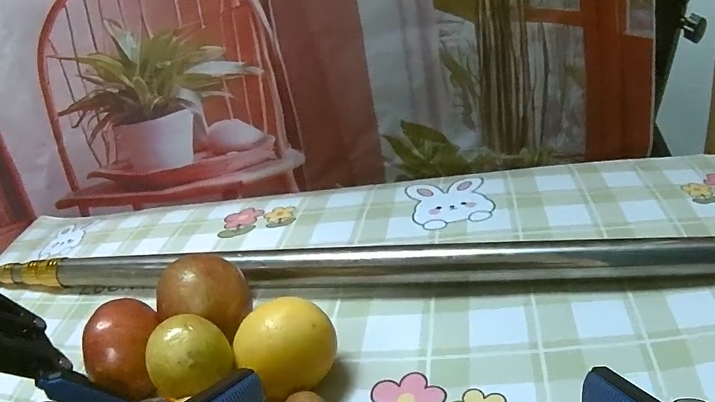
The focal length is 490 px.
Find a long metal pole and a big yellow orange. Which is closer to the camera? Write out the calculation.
Long metal pole: at (553, 261), depth ≈ 30.9 cm
Big yellow orange: at (286, 341), depth ≈ 24.6 cm
Depths: 24.6 < 30.9
Answer: big yellow orange
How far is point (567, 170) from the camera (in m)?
0.459
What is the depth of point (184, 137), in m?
0.636
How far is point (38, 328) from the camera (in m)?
0.196
